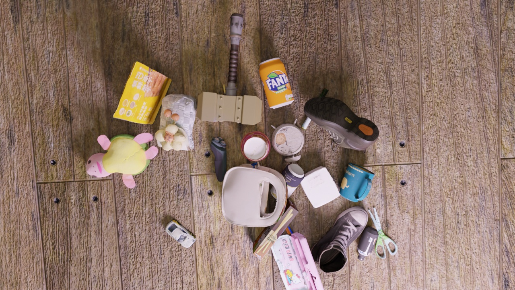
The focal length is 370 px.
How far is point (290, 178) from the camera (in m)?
1.112
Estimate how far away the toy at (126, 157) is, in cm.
114.7
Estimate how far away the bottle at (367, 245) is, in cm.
118.0
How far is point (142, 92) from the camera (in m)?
1.024
